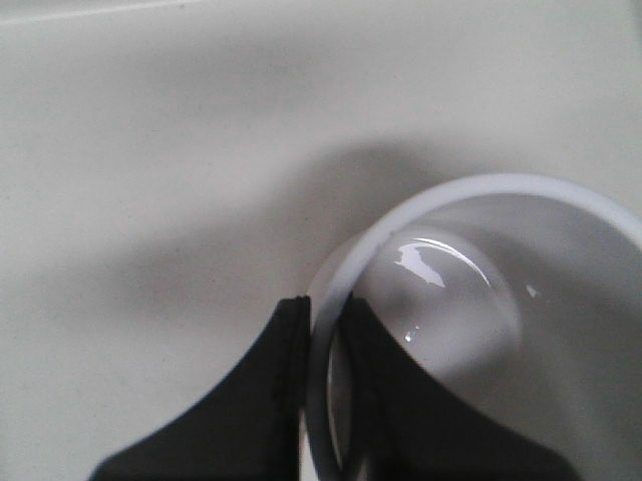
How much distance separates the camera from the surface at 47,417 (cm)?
Roughly 16.4 cm
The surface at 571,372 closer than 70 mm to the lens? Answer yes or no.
No
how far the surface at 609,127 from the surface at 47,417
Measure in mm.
Roughly 237 mm
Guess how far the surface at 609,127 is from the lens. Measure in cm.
Roughly 20.5 cm
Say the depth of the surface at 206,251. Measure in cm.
Roughly 17.6 cm
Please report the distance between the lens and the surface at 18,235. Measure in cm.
Roughly 16.7 cm
